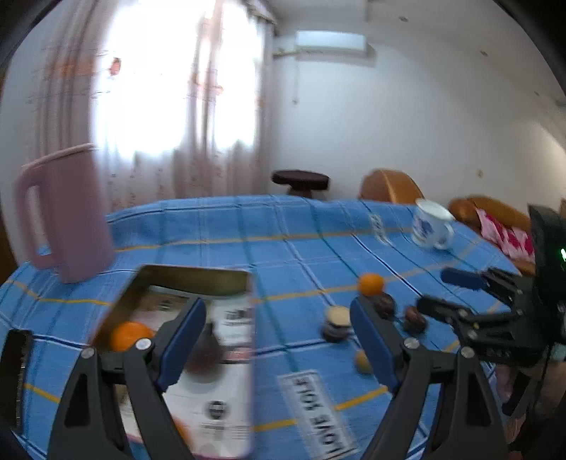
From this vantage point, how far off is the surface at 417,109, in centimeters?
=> 179.2 centimeters.
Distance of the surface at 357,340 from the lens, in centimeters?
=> 21.4 centimeters.
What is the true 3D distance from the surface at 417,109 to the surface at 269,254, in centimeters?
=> 272.6 centimeters.
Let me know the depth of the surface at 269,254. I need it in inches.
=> 14.5 inches.
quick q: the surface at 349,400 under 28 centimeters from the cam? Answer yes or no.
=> Yes.
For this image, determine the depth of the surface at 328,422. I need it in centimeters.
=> 12.9 centimeters.
